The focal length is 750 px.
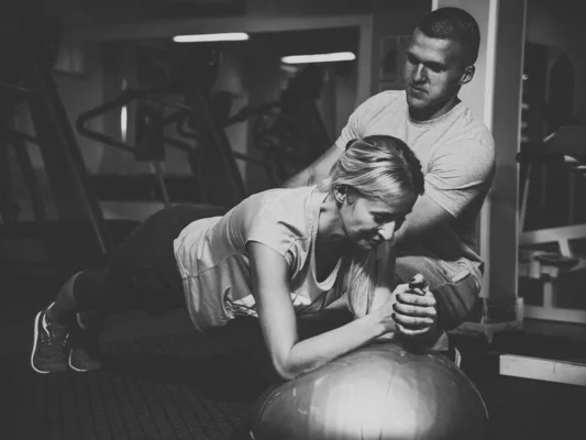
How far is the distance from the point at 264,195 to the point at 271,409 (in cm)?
45

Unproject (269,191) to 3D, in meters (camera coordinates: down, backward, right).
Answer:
(-0.06, -1.60, -0.05)

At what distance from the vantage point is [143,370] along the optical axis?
2.42m

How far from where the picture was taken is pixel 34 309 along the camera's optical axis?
3513 millimetres

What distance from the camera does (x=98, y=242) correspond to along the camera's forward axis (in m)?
4.10

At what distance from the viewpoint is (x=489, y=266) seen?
3142 mm

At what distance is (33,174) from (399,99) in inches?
133

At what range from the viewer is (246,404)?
81.5 inches

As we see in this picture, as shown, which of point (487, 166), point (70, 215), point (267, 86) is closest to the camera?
point (487, 166)

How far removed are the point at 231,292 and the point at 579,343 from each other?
192 cm

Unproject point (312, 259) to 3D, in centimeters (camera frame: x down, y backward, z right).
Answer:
(8, -157, 4)

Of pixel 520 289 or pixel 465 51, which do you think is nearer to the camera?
pixel 465 51

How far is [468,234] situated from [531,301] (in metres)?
2.36

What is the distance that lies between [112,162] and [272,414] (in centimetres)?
609

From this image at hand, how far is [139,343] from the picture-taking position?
2860 millimetres

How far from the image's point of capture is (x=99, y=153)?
284 inches

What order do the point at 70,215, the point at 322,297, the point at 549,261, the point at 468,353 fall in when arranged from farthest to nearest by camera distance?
the point at 70,215 → the point at 549,261 → the point at 468,353 → the point at 322,297

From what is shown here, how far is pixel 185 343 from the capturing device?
2.90m

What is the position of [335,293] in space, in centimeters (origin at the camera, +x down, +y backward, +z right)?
(17, -174, 10)

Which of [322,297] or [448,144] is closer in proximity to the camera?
[322,297]

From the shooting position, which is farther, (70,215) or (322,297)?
(70,215)

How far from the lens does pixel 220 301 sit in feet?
5.90

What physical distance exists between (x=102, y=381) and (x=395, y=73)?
9.67 feet
